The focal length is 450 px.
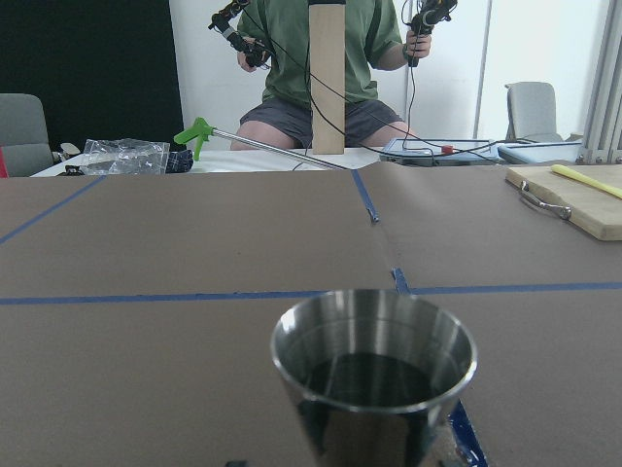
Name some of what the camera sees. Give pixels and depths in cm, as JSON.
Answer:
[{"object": "seated person", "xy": [285, 68], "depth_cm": 160.9}]

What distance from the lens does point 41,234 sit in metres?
0.499

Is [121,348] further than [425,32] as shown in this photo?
No

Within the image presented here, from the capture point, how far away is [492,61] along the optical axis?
252.0 cm

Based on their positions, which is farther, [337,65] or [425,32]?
[425,32]

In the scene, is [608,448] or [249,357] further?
[249,357]

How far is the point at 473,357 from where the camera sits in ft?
0.328

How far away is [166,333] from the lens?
0.316 m

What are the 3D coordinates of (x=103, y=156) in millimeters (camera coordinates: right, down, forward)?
(-447, -172, 971)

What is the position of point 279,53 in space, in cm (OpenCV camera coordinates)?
(-11.4, -65.1, 160.8)

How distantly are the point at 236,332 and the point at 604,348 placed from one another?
0.240 meters

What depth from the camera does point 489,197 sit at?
58.3 centimetres

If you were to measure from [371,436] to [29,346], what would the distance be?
29.8cm

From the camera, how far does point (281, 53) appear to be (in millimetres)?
1606

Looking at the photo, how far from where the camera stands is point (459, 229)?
483 millimetres

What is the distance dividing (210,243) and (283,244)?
7.6cm

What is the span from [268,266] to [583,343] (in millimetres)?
250

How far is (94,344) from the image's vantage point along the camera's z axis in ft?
1.004
